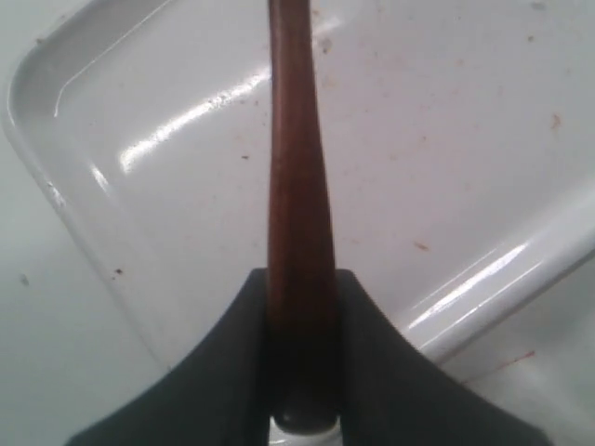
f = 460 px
Depth estimate for point [67, 157], please. In cm, please.
20.0 cm
How far into the scene is point [566, 339], counting from the camera, in cm?
16.7 cm
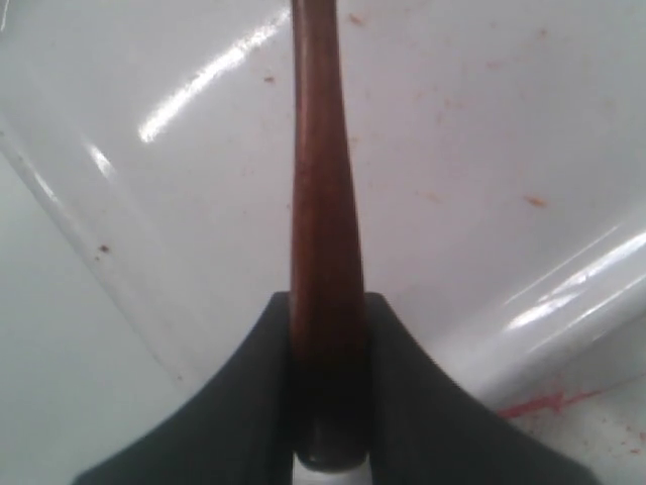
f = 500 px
Depth estimate for point [419, 146], please. In cm, please.
13.7 cm
How far into the scene is point [120, 328], counting from the camera, in cm?
15.5 cm
